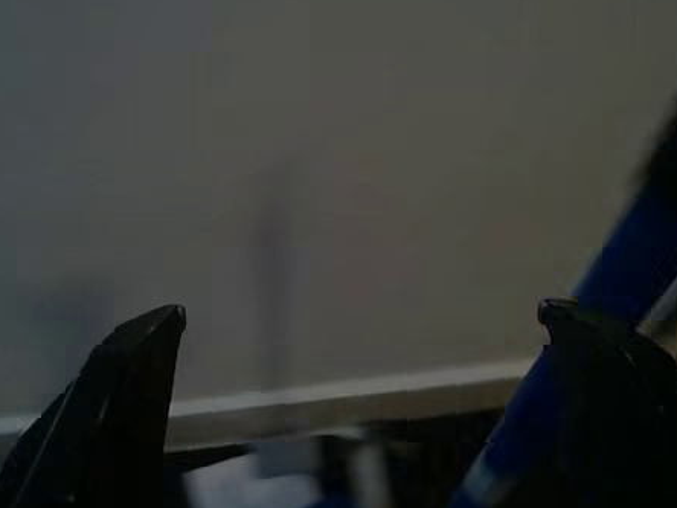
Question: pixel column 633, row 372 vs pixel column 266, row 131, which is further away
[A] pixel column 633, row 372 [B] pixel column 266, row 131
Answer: [B] pixel column 266, row 131

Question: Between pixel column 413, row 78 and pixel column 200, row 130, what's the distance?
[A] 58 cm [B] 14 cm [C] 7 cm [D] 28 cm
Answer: [B] 14 cm

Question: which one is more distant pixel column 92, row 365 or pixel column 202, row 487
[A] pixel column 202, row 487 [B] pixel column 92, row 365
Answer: [A] pixel column 202, row 487

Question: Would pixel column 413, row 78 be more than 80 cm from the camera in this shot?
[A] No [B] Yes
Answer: [A] No

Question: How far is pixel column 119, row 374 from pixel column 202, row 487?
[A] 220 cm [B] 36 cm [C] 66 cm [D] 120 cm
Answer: [C] 66 cm

